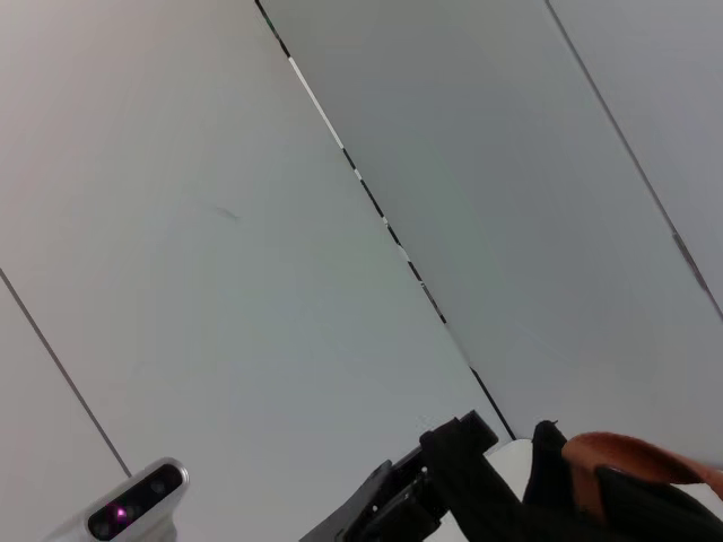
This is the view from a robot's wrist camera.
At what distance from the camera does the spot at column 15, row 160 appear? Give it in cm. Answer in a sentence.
The camera sees the spot at column 15, row 160 at a depth of 72.5cm.
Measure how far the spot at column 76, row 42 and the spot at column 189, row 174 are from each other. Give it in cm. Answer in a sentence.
The spot at column 189, row 174 lies at a distance from the spot at column 76, row 42 of about 18.1cm.
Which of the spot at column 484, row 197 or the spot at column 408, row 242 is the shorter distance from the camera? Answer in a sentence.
From the camera's viewpoint, the closer of the spot at column 484, row 197 and the spot at column 408, row 242 is the spot at column 484, row 197.
